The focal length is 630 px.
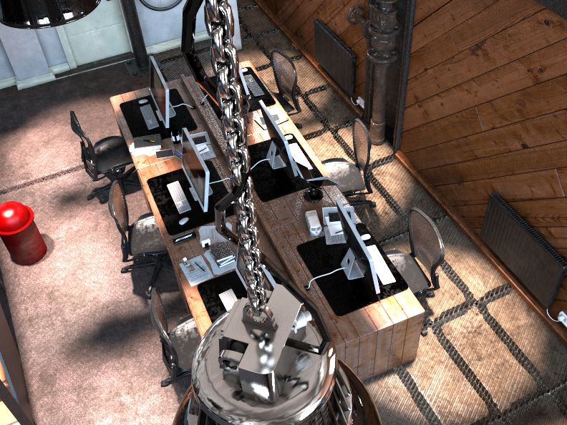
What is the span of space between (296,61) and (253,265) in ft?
28.4

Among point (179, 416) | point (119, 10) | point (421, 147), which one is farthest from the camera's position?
point (119, 10)

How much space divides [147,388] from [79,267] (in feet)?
5.46

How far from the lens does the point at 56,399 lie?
18.4ft

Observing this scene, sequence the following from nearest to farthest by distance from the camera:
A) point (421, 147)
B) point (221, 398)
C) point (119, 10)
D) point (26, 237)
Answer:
1. point (221, 398)
2. point (26, 237)
3. point (421, 147)
4. point (119, 10)

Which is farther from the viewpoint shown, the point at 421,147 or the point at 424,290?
the point at 421,147

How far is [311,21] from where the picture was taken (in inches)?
340

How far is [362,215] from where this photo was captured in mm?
6946

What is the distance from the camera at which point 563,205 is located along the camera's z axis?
5.17 m

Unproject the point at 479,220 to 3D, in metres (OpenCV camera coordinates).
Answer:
(2.00, 0.08, 6.43)

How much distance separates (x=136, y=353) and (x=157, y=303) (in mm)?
1006

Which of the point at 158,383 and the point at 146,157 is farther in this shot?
the point at 146,157

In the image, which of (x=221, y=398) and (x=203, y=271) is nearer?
(x=221, y=398)

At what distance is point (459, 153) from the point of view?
6.34 metres

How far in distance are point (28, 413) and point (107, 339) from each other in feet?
3.02

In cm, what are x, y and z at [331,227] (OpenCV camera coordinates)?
(45, 13, 583)

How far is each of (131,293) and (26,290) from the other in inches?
42.4

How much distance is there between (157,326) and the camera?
4858mm

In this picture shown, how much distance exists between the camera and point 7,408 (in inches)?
210

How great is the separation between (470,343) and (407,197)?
1.93 m

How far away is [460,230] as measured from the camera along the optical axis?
6.71 meters

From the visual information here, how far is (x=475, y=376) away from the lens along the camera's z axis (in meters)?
5.54

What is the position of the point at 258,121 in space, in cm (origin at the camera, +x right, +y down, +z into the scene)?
(-27, -99, 692)
